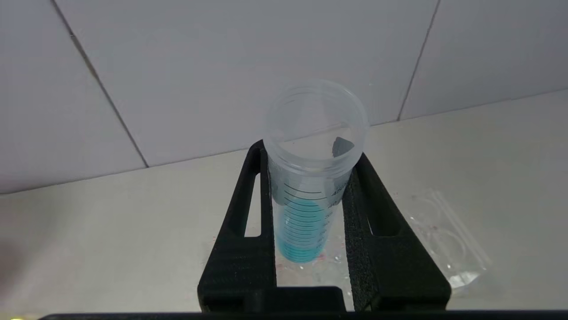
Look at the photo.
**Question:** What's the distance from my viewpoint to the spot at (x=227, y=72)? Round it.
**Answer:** ~34 centimetres

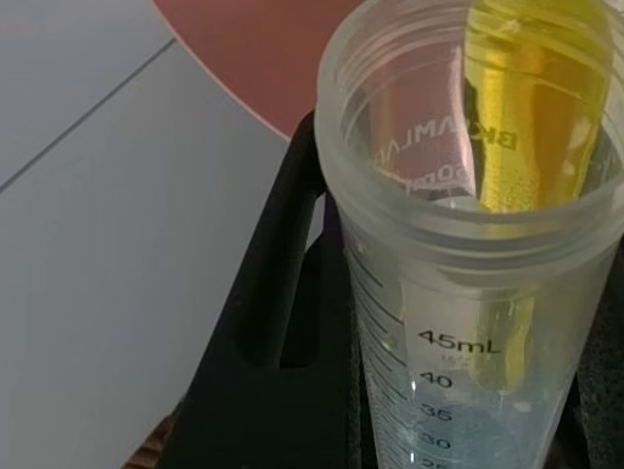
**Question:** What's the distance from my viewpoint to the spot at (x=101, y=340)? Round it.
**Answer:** ~55 centimetres

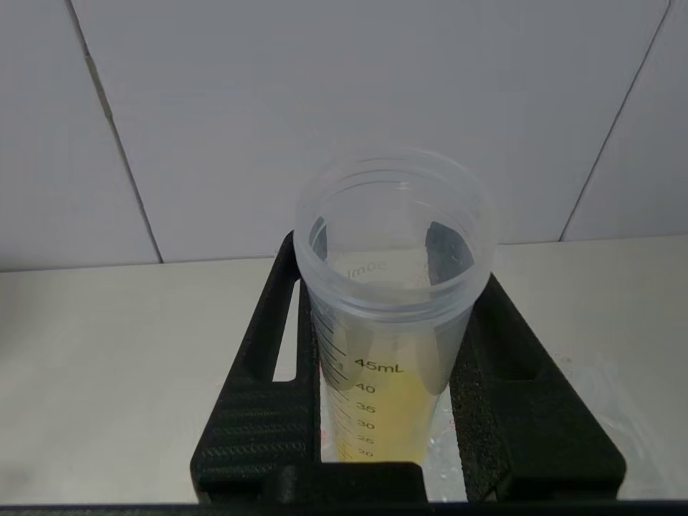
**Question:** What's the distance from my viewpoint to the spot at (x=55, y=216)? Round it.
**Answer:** ~40 centimetres

